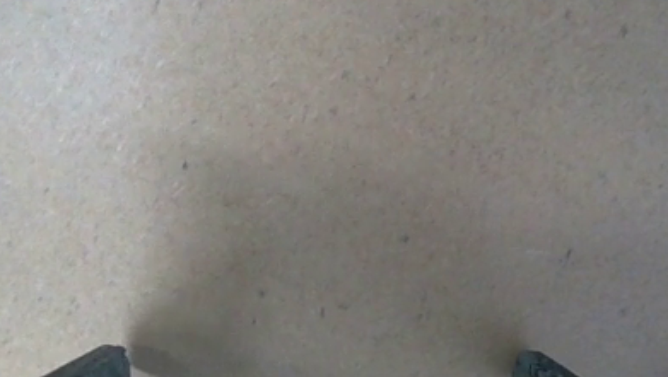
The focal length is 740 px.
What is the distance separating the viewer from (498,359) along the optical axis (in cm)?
15.0

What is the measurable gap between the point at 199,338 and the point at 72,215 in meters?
0.035

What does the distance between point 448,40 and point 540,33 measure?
15 millimetres

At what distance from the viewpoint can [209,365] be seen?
6.09 inches

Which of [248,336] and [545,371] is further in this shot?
[248,336]

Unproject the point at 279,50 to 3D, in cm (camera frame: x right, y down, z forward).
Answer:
(-0.9, -2.3, 12.9)

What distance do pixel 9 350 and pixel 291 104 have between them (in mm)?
82

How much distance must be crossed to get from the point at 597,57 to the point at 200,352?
95mm

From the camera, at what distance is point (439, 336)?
0.149 m

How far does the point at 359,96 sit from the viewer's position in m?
0.131

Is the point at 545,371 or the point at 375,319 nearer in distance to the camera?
the point at 545,371

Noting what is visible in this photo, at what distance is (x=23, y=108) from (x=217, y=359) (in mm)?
62

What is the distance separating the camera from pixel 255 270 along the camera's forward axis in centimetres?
14.5

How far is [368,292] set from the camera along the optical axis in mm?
146

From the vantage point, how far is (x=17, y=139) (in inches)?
5.39

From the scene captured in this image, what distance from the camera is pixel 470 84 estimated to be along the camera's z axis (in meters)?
0.129

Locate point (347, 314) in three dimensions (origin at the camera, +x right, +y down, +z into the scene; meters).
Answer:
(0.003, 0.026, 0.148)

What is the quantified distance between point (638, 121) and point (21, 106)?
0.108m

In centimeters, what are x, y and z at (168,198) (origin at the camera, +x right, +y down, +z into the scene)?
(-3.1, 0.2, 14.0)

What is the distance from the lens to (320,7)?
0.126 m
